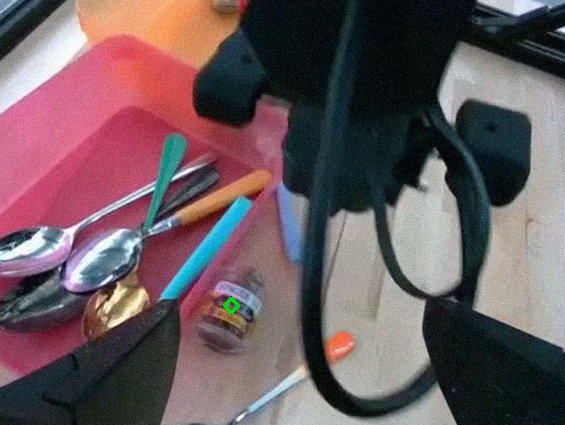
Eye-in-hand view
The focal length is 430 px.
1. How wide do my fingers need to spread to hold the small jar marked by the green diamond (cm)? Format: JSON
{"value_cm": 3.5}
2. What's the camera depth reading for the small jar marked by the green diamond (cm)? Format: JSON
{"value_cm": 28.1}
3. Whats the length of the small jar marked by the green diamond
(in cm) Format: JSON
{"value_cm": 6.1}
